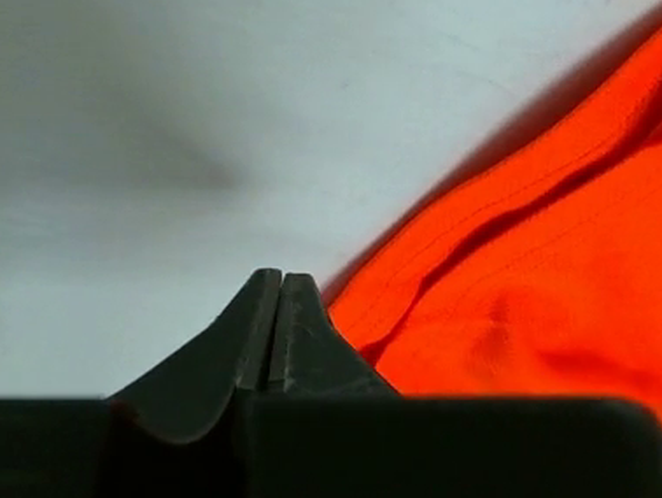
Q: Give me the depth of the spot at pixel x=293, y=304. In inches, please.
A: Looks like 4.7in.
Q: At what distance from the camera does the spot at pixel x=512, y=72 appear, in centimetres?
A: I'd estimate 15.4cm.
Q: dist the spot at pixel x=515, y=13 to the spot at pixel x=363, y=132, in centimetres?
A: Around 4.2cm.
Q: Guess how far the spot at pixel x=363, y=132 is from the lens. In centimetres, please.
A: Its depth is about 16.0cm.
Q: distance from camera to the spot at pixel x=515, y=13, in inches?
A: The camera is 5.5in from the spot at pixel x=515, y=13.
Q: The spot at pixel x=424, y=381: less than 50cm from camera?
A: yes
